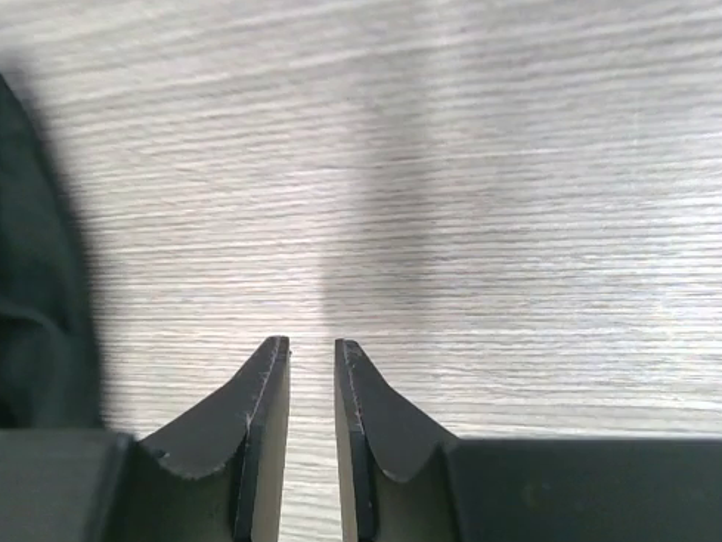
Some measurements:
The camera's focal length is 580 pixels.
Comparing how far the spot at (362, 380) and the spot at (504, 307) are from the camera, the nearer is the spot at (362, 380).
Comparing how far the spot at (174, 112) and the spot at (109, 496) are from the camera, the nearer is the spot at (109, 496).
The spot at (346, 0) appears at a camera distance of 16.4 centimeters.
Along the camera's viewing axis, the spot at (607, 383) is 17.3 centimeters out.
The estimated depth of the spot at (712, 359) from the camera is 16.6 centimeters.
